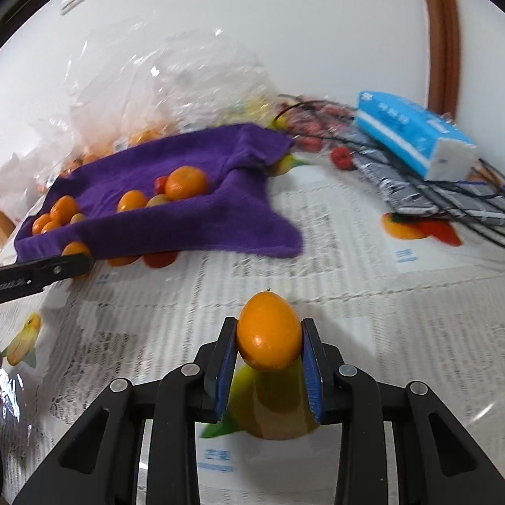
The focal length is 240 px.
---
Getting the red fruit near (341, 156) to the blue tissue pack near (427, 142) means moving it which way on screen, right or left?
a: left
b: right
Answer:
b
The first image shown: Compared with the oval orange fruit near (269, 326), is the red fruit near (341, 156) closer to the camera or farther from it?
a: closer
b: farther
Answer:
b
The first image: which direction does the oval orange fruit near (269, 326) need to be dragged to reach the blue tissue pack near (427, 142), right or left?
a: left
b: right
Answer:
b
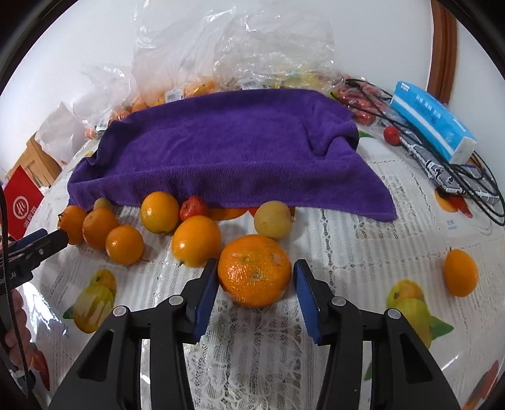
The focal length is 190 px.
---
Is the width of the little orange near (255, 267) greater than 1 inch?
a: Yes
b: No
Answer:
a
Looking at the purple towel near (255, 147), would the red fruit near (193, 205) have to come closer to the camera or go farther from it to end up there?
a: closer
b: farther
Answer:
b
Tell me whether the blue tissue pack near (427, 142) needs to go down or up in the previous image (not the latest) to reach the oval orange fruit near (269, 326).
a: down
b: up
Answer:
a
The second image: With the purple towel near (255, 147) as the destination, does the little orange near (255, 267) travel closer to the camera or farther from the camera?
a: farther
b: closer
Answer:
a
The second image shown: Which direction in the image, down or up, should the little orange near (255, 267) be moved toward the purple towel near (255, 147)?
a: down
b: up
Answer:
b
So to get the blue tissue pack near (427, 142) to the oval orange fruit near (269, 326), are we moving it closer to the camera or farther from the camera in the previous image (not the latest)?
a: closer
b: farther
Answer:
a
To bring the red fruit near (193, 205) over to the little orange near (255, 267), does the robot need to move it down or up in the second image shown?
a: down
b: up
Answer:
a
